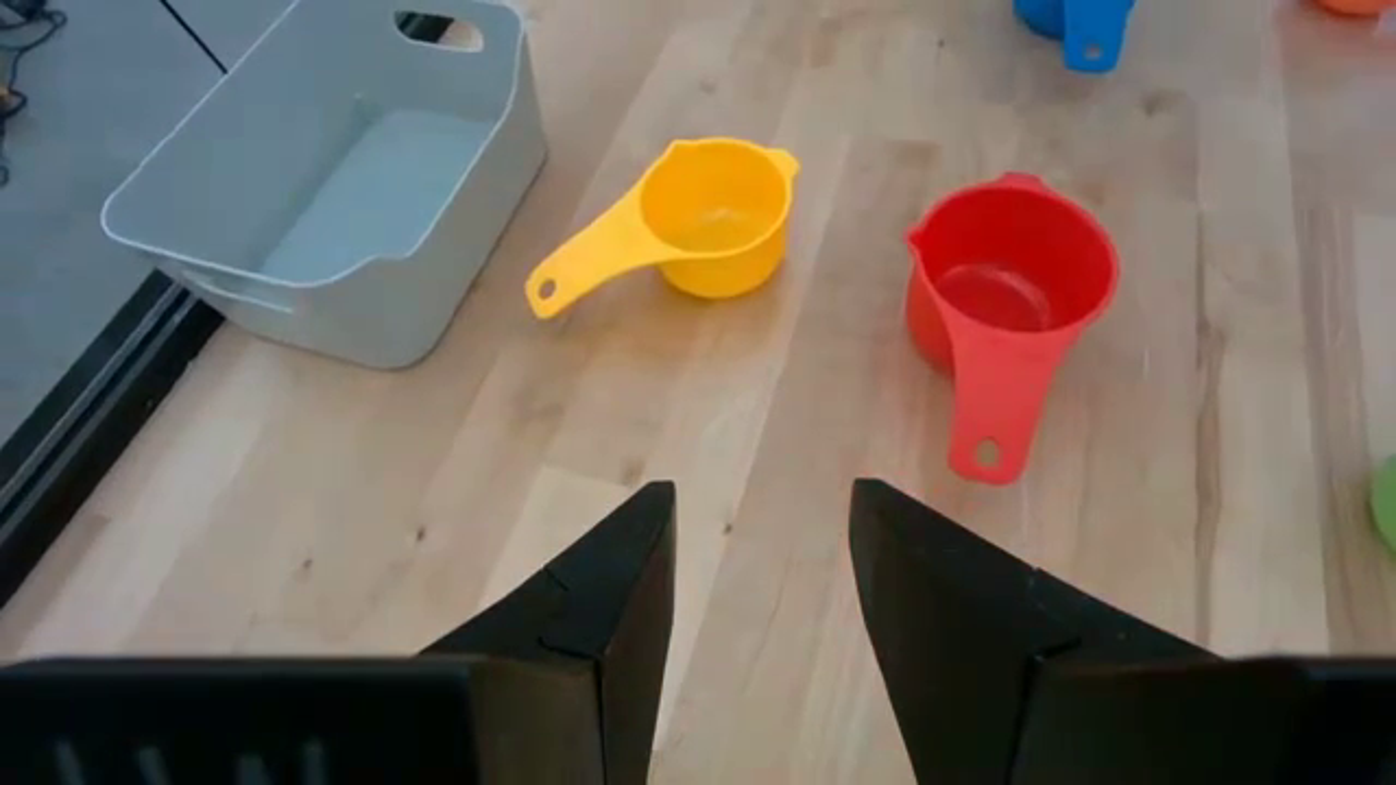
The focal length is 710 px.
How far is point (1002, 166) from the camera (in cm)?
40.0
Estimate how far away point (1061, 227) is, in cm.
32.1
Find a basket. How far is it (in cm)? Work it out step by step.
Location: (197, 230)
Endpoints: (230, 68), (493, 247)
Apparent size = sqrt((493 - 230)^2 + (247 - 68)^2) = 318 px
Physical size: about 15.6 cm
Depth = focal length * physical size / apparent size = 710 * 15.6 / 318 = 34.8 cm
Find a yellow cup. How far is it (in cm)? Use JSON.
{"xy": [709, 214], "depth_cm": 38.2}
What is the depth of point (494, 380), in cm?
35.5
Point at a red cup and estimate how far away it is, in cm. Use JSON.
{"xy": [1008, 273], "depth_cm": 34.7}
